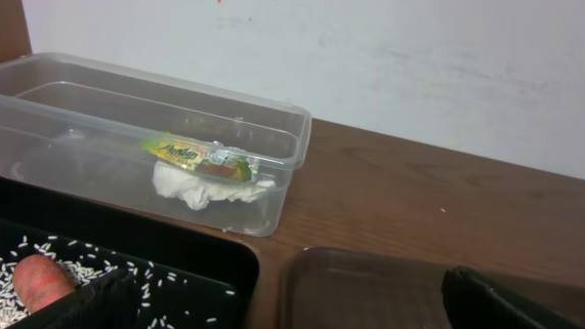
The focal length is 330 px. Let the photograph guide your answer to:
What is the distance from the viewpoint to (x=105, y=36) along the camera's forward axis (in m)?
0.572

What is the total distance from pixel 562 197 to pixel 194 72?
0.653 metres

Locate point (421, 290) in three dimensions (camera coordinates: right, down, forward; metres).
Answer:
(0.122, 0.119, 0.313)

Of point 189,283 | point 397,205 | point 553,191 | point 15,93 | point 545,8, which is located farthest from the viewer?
point 553,191

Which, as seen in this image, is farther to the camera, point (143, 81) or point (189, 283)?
point (143, 81)

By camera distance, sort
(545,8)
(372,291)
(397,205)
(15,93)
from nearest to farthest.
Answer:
(372,291), (15,93), (397,205), (545,8)

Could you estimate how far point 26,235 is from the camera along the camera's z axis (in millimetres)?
275

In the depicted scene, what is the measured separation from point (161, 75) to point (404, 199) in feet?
1.519

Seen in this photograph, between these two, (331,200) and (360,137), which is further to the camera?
(360,137)

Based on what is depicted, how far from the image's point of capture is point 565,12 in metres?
0.493

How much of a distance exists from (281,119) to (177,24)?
0.302m

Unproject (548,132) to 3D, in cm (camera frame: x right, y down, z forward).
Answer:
(45.1, -5.6, 58.6)

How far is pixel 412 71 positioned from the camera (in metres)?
0.553

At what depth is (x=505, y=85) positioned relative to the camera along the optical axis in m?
0.552

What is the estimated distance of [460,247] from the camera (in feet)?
1.251

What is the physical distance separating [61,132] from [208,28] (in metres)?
0.334

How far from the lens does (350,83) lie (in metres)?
0.573

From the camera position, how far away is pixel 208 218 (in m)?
0.323

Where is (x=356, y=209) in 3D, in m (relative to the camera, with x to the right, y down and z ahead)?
(0.076, 0.054, 0.402)

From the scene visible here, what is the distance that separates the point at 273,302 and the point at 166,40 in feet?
1.580

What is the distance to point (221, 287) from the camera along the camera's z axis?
270mm

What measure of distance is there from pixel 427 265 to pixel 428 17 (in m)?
0.376

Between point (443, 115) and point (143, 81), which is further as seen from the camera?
point (443, 115)
